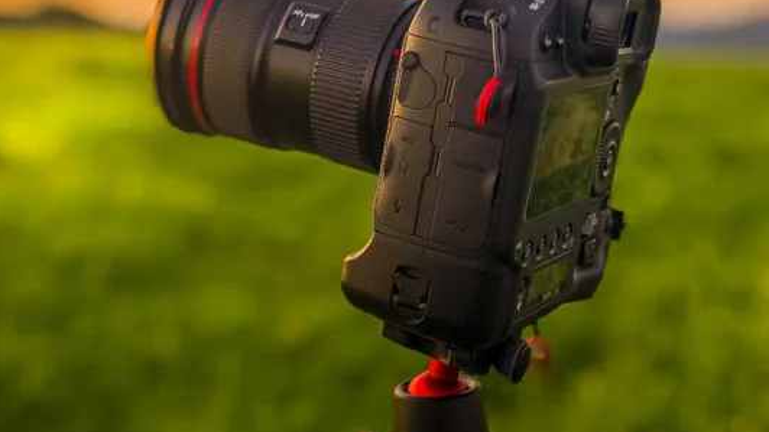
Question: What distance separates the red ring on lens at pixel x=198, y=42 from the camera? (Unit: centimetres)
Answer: 66.0 centimeters

